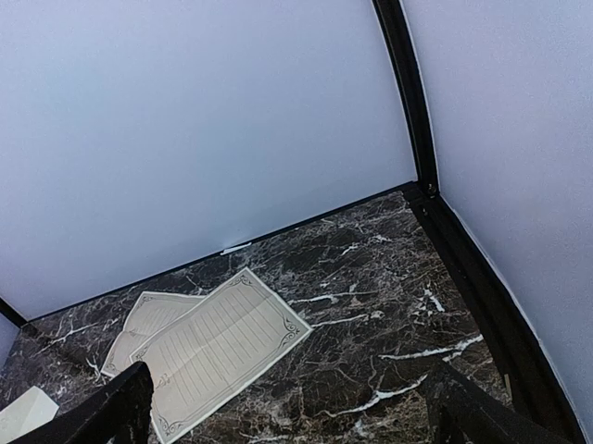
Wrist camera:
depth from camera for point (274,334)

Estimated at 15.7 inches.

In this picture, how far from the camera is point (354,366)?

The camera is 12.7 inches from point (354,366).

Has point (105,230) got more than 30 inches of space between it and the camera? Answer yes or no.

no

Roughly how far is point (354,366) from point (105,230) in the actual scene?

About 20.6 inches, straight-line.

